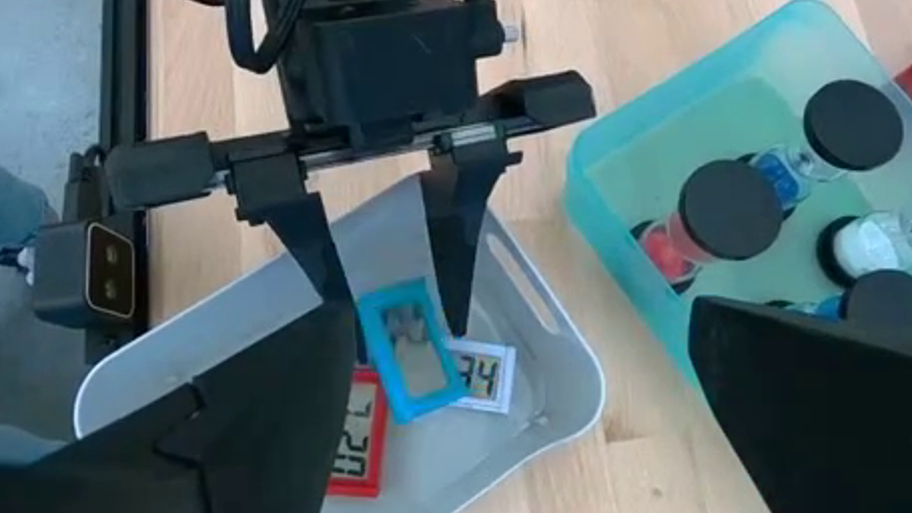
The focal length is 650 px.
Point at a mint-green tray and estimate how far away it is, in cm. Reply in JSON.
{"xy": [720, 111], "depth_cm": 41.9}
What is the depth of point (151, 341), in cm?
27.9
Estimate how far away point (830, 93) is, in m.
0.313
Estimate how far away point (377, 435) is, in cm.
33.2
